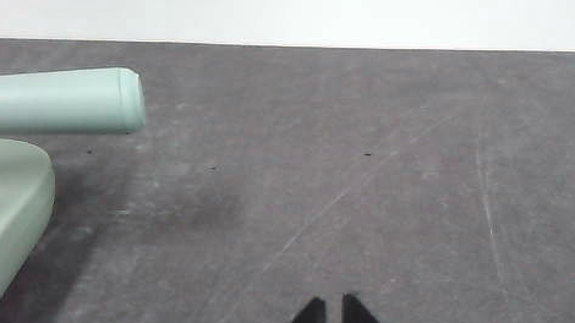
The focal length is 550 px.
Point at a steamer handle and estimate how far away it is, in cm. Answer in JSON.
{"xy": [47, 100], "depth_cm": 25.3}
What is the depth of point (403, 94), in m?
0.585
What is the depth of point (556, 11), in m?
0.714
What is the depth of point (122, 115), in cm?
26.1
